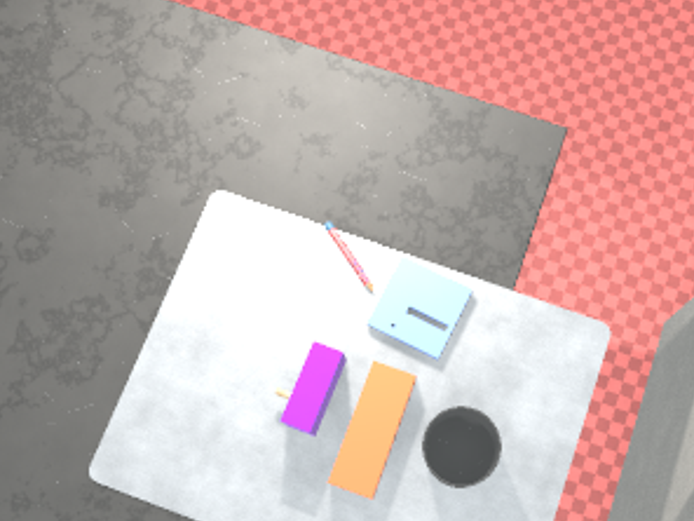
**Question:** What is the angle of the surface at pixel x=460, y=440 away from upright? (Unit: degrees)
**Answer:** 90

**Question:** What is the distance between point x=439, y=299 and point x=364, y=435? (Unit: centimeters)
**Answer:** 18.7

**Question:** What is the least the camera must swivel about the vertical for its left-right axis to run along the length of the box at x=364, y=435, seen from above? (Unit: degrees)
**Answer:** 69

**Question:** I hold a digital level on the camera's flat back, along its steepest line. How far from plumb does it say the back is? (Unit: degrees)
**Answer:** 74

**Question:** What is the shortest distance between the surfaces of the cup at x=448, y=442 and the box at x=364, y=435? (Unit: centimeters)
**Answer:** 3.4

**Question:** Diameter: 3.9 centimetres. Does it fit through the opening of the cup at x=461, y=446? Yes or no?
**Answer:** Yes

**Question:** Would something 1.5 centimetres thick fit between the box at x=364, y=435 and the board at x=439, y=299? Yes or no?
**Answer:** Yes

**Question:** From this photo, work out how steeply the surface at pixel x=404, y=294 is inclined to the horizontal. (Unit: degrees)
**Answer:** 1

